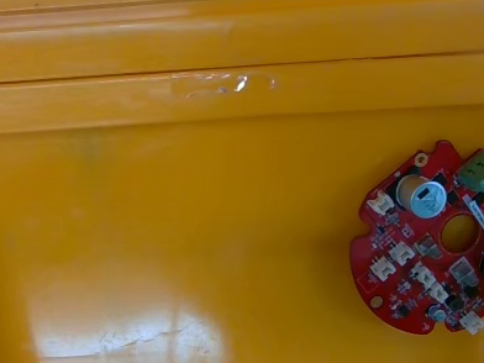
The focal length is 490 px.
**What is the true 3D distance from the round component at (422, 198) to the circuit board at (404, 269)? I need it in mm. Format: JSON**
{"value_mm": 40}

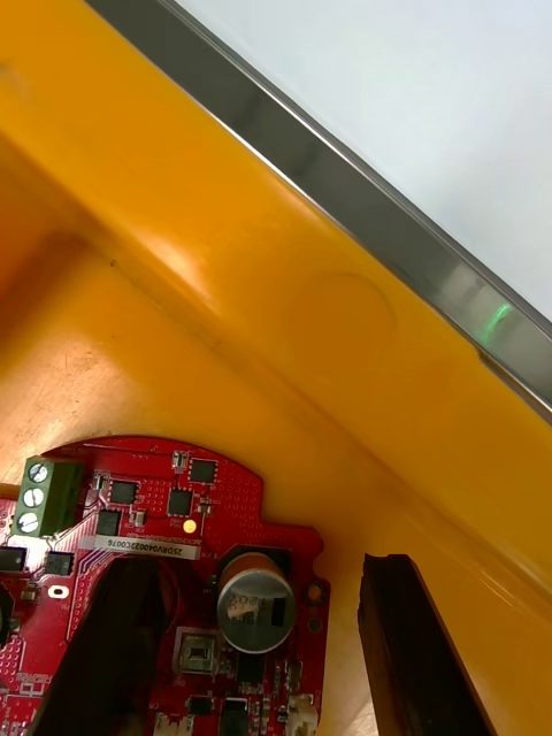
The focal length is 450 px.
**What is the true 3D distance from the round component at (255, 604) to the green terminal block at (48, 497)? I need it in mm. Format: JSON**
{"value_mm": 49}

